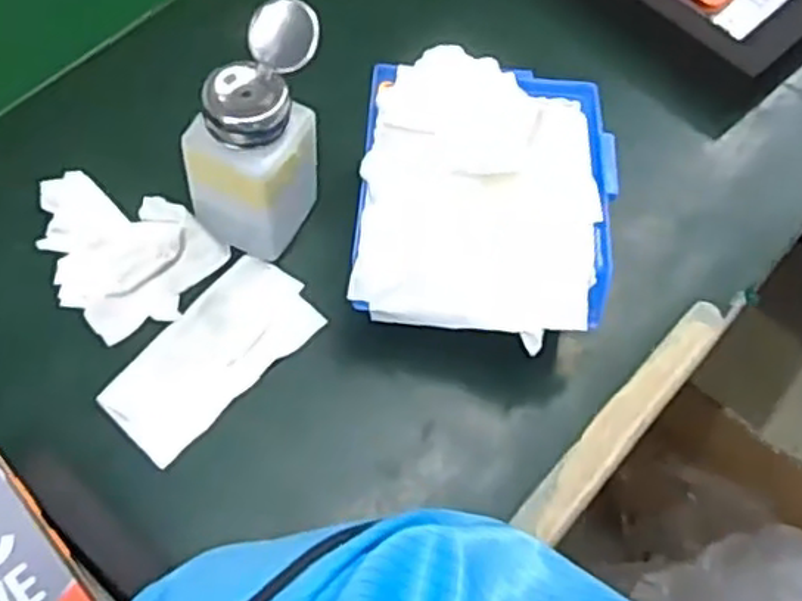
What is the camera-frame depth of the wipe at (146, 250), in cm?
46.7
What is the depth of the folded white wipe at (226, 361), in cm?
44.8
